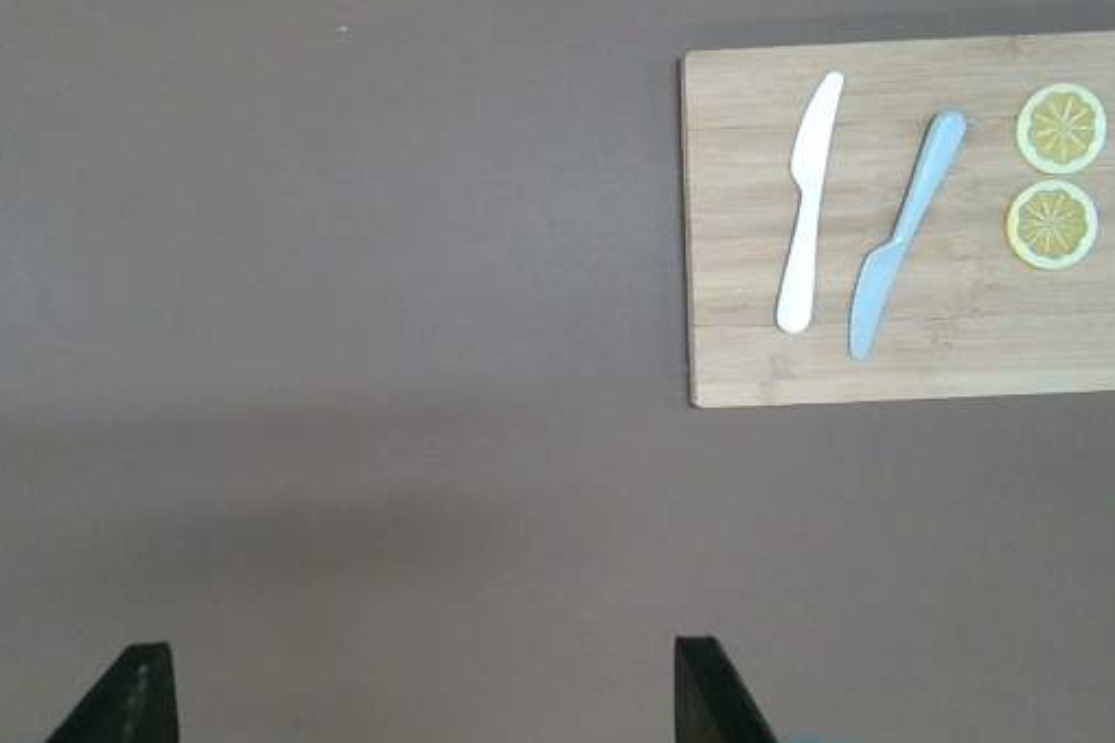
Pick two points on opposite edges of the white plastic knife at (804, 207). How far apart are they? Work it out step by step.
Physical size: about 16.6 cm
Edges: (788, 332), (822, 80)
Size in the image = sqrt((822 - 788)^2 + (332 - 80)^2) = 254 px
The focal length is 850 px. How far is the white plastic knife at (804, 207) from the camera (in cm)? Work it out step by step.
Distance from the camera = focal length * physical size / size in the image = 850 * 16.6 / 254 = 55.6 cm
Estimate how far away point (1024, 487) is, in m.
0.581
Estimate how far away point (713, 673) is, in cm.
13.1
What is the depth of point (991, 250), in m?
0.557
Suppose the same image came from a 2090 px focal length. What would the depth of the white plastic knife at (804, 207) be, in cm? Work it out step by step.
Distance from the camera = focal length * physical size / size in the image = 2090 * 16.6 / 254 = 136.6 cm
